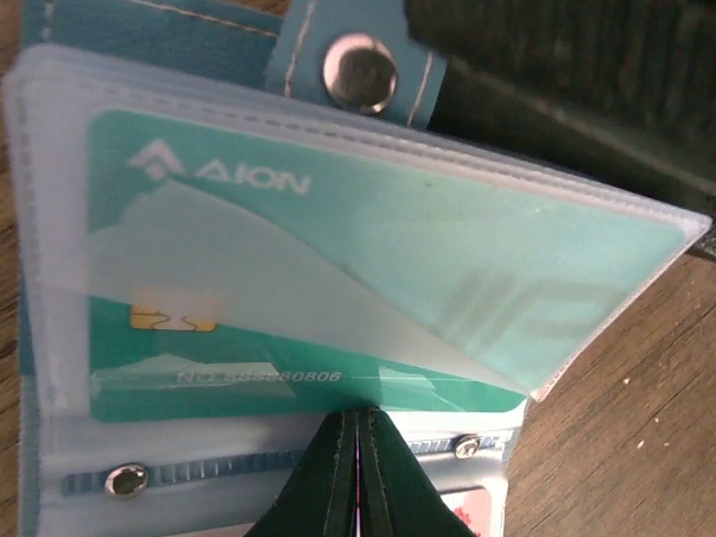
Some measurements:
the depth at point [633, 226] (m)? 0.067 metres.
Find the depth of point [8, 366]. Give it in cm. 7.1 centimetres.
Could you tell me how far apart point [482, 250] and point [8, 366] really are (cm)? 7.3 centimetres.
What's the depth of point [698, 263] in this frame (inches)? 5.2 inches.
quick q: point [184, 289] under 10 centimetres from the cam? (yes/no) Yes.
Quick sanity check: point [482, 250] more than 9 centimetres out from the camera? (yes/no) No.
